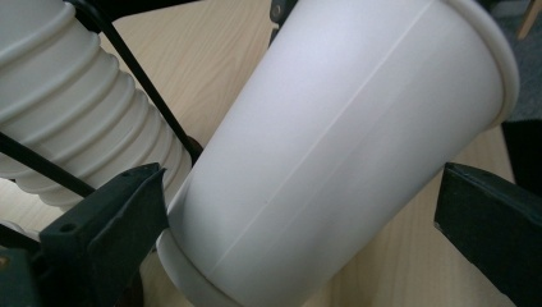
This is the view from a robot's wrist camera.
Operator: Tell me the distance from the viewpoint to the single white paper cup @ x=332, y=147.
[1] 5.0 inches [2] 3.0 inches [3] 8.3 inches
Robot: [2] 3.0 inches
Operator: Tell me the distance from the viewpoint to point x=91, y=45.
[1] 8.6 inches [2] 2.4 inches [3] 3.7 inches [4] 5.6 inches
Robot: [4] 5.6 inches
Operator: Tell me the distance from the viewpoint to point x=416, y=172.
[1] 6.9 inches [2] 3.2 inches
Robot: [2] 3.2 inches
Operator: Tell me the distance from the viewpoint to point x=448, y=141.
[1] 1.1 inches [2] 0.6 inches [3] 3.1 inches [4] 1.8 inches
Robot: [3] 3.1 inches
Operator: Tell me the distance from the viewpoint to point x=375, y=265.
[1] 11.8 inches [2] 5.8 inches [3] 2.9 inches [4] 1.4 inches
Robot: [2] 5.8 inches
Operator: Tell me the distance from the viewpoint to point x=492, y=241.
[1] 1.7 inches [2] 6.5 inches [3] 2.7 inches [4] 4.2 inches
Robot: [3] 2.7 inches
